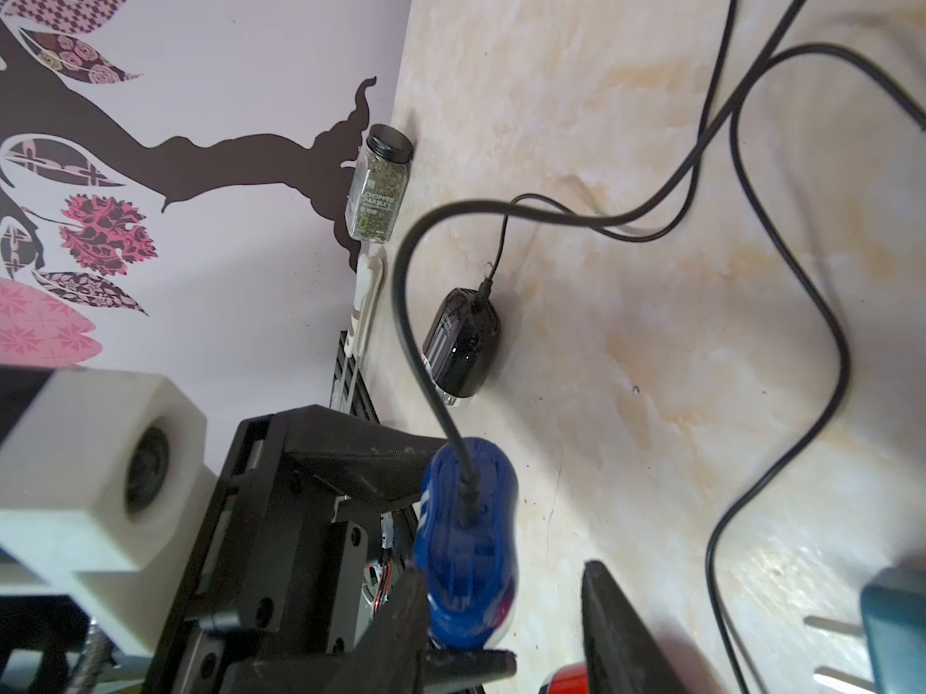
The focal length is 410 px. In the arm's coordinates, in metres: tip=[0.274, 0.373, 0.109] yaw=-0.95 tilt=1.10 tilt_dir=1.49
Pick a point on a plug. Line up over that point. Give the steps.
Plug: pixel (469, 497)
Going straight down, the gripper lands at: (730, 530)
Gap right in the image ~ -0.023 m
Gap up in the image ~ 0.015 m
Image right, in the arm's axes = (cos(yaw), sin(yaw)) = (cos(-0.95), sin(-0.95)) = (0.582, -0.813)
Image up, in the arm's axes = (-sin(yaw), cos(yaw)) = (0.813, 0.582)
Move = gap right * image right + gap up * image up = -0.023 * (0.582, -0.813) + 0.015 * (0.813, 0.582) = (-0.001, 0.027) m
Goal = tip + move = (0.274, 0.373) + (-0.001, 0.027) = (0.273, 0.400) m
Distance to move = sqrt((-0.001)**2 + 0.027**2) = 0.027 m
Lined up before moving (within 0.02 m)? 0.027 >= 0.02, so no
